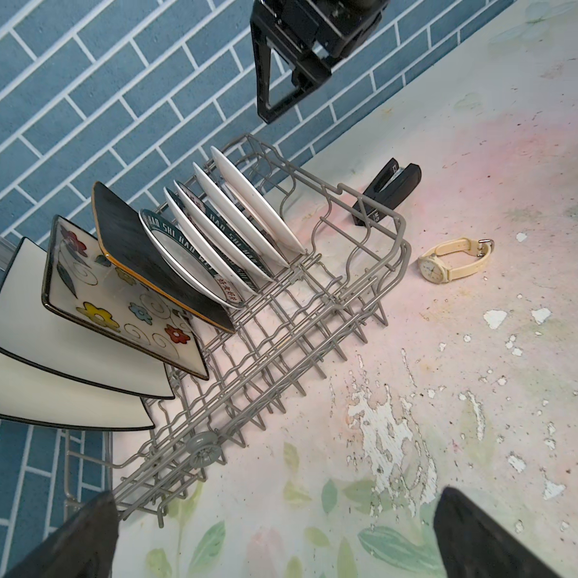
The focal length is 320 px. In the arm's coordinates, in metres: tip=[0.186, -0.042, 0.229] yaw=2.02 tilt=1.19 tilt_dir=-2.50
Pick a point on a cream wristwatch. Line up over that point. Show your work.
Cream wristwatch: pixel (436, 271)
Spot straight below the gripper: (400, 550)
Gap right in the picture ~ 0.095 m
Gap up in the picture ~ 0.231 m
Picture right, in the arm's axes = (cos(yaw), sin(yaw)) = (cos(2.02), sin(2.02)) = (-0.434, 0.901)
Picture up, in the arm's axes = (-sin(yaw), cos(yaw)) = (-0.901, -0.434)
Move = gap right * picture right + gap up * picture up = 0.095 * (-0.434, 0.901) + 0.231 * (-0.901, -0.434) = (-0.249, -0.015) m
Goal = tip + move = (0.186, -0.042) + (-0.249, -0.015) = (-0.063, -0.057) m
Length of the move = sqrt((-0.249)**2 + (-0.015)**2) = 0.249 m
Lined up to begin with (within 0.02 m)? 0.249 >= 0.02, so no
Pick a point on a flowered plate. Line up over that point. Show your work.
Flowered plate: pixel (92, 292)
Spot straight below the gripper: (400, 550)
Gap right in the picture ~ -0.255 m
Gap up in the picture ~ 0.219 m
Picture right, in the arm's axes = (cos(yaw), sin(yaw)) = (cos(2.02), sin(2.02)) = (-0.434, 0.901)
Picture up, in the arm's axes = (-sin(yaw), cos(yaw)) = (-0.901, -0.434)
Move = gap right * picture right + gap up * picture up = -0.255 * (-0.434, 0.901) + 0.219 * (-0.901, -0.434) = (-0.087, -0.325) m
Goal = tip + move = (0.186, -0.042) + (-0.087, -0.325) = (0.099, -0.367) m
Length of the move = sqrt((-0.087)**2 + (-0.325)**2) = 0.336 m
Lined up to begin with (within 0.02 m)? 0.336 >= 0.02, so no
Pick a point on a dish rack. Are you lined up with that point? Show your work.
Dish rack: pixel (207, 412)
Spot straight below the gripper: (400, 550)
Gap right in the picture ~ -0.182 m
Gap up in the picture ~ 0.127 m
Picture right, in the arm's axes = (cos(yaw), sin(yaw)) = (cos(2.02), sin(2.02)) = (-0.434, 0.901)
Picture up, in the arm's axes = (-sin(yaw), cos(yaw)) = (-0.901, -0.434)
Move = gap right * picture right + gap up * picture up = -0.182 * (-0.434, 0.901) + 0.127 * (-0.901, -0.434) = (-0.035, -0.219) m
Goal = tip + move = (0.186, -0.042) + (-0.035, -0.219) = (0.151, -0.261) m
Length of the move = sqrt((-0.035)**2 + (-0.219)**2) = 0.222 m
Lined up (within 0.02 m)? 0.222 >= 0.02, so no
